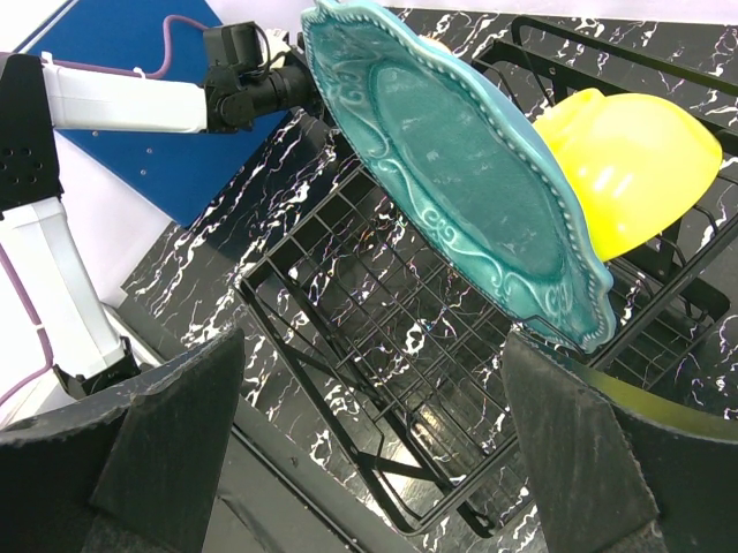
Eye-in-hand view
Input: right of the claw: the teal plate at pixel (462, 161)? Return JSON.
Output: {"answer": true}
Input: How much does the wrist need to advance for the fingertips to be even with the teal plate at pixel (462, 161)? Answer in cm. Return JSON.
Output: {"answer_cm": 9.8}
